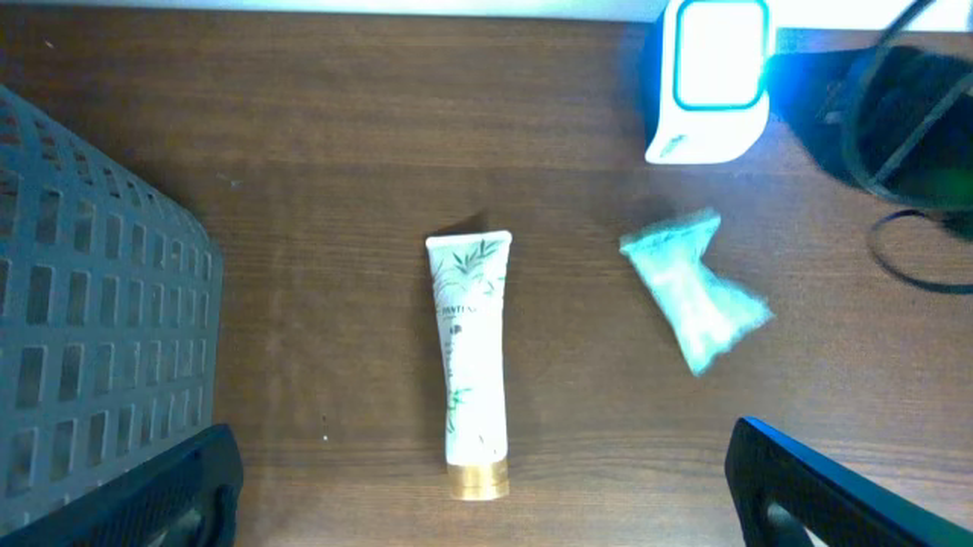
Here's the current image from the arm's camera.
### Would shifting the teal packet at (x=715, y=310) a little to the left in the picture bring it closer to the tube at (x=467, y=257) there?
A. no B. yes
B

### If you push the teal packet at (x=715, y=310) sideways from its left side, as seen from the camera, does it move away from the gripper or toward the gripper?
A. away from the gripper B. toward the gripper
A

